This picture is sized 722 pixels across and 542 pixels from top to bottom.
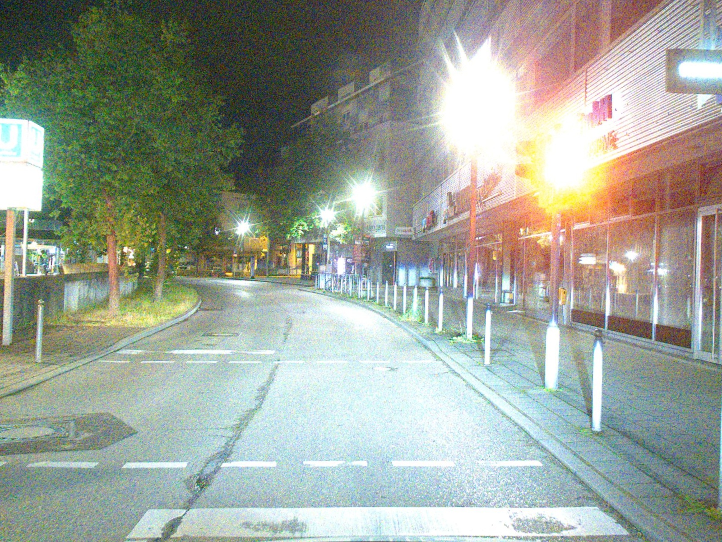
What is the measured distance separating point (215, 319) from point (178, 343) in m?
6.97

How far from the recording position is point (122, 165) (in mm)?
17663

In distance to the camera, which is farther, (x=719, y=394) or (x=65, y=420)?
(x=719, y=394)

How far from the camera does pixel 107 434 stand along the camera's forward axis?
21.8 ft

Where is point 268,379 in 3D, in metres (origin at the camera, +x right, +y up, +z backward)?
(-1.29, -1.43, -10.13)

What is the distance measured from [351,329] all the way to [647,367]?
8.14 meters

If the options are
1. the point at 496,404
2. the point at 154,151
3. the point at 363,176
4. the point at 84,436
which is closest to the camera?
the point at 84,436

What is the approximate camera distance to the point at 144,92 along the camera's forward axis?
1688 cm

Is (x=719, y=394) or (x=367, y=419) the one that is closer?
(x=367, y=419)

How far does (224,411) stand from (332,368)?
3472mm

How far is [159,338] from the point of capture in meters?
15.4

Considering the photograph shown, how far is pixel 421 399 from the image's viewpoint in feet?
28.1

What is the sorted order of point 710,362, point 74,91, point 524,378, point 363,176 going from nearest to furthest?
point 524,378
point 710,362
point 74,91
point 363,176

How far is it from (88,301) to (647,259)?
49.3ft

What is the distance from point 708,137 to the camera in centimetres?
1070

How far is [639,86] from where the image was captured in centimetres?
1144

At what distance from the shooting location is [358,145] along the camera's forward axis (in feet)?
182

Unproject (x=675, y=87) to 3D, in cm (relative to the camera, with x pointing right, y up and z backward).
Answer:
(351, 195, -807)

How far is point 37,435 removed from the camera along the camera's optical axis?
670 cm

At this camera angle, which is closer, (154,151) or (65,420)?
(65,420)

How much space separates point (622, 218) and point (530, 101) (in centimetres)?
487

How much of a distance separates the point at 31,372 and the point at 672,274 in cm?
1101

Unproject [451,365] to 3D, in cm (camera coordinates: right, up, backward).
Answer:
(142, -142, -1149)
